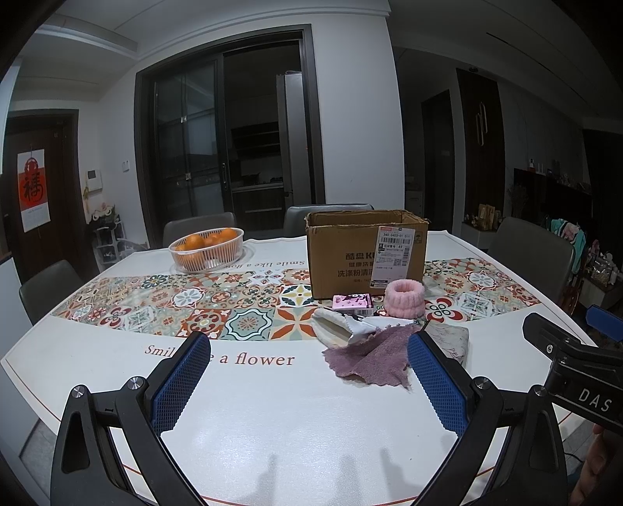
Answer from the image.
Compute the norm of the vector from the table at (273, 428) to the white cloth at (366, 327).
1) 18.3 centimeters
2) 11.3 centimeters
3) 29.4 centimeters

1)

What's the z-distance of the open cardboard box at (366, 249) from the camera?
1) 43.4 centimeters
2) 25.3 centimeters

1)

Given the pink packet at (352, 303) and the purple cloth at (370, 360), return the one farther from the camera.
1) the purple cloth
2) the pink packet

2)

